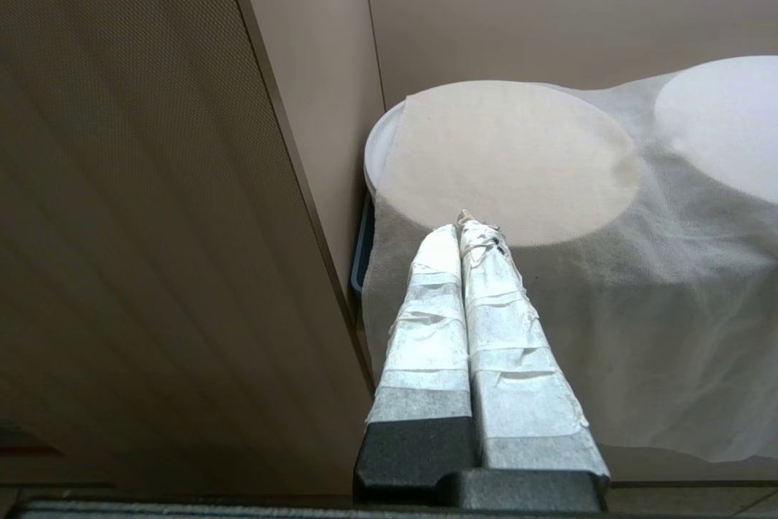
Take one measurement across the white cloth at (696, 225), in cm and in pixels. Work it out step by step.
Actual span ≈ 37.4 cm
Endpoints: (696, 99), (696, 455)
Span in pixels = 455 - 99 = 356 px
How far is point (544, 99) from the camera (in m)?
0.458
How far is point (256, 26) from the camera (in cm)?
20.4
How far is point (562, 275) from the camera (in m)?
0.342
